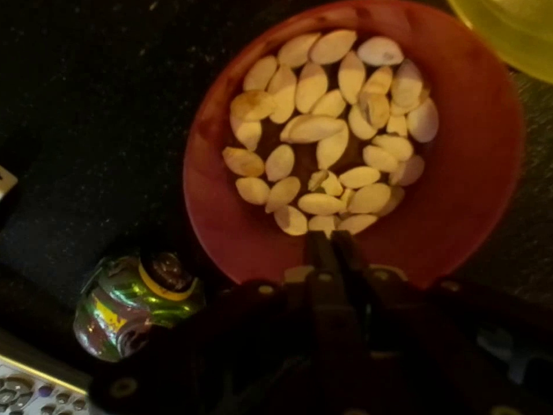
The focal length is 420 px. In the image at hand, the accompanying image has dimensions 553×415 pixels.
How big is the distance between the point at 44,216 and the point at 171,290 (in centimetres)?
7.0

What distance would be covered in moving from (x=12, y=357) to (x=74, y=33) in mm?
161

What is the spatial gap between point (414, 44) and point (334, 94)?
0.034 metres

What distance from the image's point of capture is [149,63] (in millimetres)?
166

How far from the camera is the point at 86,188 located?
0.622ft

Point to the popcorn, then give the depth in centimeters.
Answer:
[312,128], 17.5 centimeters

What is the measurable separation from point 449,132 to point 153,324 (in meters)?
0.151

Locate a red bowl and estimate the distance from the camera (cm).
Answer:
(476, 149), 17.0 cm

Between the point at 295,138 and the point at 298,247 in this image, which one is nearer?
the point at 295,138

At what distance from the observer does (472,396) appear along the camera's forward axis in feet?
0.246

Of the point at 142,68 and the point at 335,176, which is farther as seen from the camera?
the point at 335,176

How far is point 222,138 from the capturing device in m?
0.173

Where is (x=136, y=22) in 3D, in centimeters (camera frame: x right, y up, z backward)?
(-5.3, 7.0, -15.8)

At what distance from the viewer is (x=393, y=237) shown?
195mm

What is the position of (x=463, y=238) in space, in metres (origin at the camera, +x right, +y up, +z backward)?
(0.074, -0.012, -0.173)

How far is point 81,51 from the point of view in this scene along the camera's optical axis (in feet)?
0.528

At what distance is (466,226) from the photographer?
17.4cm

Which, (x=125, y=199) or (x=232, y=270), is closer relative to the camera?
(x=232, y=270)

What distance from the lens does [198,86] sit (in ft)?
0.565
